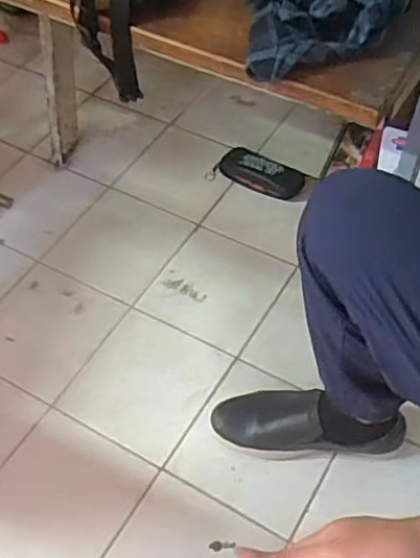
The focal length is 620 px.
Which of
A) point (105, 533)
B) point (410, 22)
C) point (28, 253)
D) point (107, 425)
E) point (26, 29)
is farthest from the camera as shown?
point (26, 29)

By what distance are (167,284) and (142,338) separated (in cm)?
10.7

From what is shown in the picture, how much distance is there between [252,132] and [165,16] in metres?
0.498

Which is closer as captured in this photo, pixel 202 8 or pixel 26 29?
pixel 202 8

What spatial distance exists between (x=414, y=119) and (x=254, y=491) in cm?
53.6

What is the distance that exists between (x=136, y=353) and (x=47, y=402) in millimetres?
143

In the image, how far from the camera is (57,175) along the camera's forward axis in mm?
1184

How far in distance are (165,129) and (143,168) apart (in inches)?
4.12

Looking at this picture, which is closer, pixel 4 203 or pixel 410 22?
pixel 410 22

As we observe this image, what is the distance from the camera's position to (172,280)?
1.023 meters

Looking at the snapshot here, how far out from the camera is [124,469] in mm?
848

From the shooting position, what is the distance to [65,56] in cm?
105.3

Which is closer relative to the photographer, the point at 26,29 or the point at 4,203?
the point at 4,203

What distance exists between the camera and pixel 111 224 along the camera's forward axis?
43.59 inches

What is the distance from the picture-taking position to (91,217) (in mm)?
1121

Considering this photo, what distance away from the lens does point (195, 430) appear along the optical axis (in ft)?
2.908

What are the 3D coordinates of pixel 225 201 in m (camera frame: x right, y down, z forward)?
(0.029, -0.137, 1.114)

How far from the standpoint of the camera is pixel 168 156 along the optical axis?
3.948 feet

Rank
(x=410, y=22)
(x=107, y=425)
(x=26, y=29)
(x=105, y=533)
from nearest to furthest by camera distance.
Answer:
(x=410, y=22) < (x=105, y=533) < (x=107, y=425) < (x=26, y=29)

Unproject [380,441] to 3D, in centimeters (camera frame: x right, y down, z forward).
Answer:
(22.2, 21.2, 77.7)

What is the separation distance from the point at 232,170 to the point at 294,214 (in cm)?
15.2

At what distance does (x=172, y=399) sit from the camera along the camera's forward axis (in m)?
0.917

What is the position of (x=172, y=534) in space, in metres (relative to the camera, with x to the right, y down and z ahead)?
(-0.047, 0.329, 0.791)
